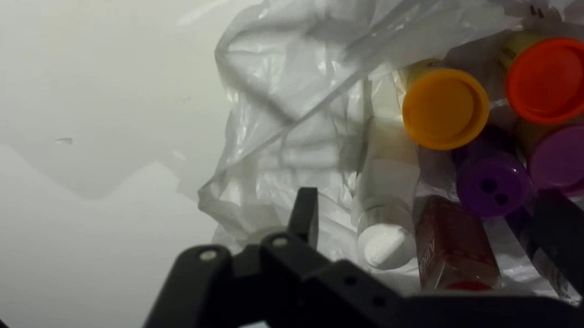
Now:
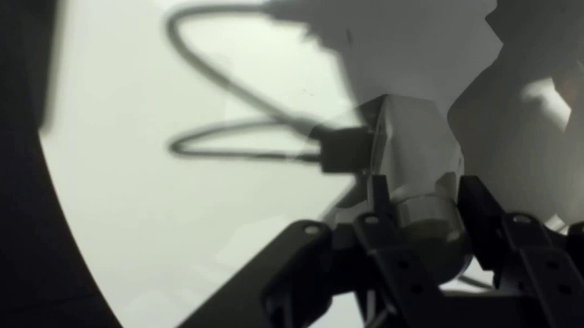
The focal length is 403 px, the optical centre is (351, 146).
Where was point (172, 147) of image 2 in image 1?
out of view
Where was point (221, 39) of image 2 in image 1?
out of view
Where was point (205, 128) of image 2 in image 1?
out of view
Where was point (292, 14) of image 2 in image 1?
out of view
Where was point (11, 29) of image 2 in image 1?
out of view
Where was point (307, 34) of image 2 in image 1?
out of view
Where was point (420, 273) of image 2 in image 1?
on the gripper
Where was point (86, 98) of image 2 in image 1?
out of view
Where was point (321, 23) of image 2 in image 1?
out of view
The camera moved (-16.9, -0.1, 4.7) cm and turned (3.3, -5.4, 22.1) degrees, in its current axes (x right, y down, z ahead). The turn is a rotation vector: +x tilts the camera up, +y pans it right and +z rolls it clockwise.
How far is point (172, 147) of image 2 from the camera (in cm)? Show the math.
Same point in image 1: out of view, so can't triangulate
Depth ≈ 25.9 cm
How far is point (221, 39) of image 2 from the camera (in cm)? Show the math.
Same point in image 1: out of view, so can't triangulate
Depth ≈ 22.9 cm
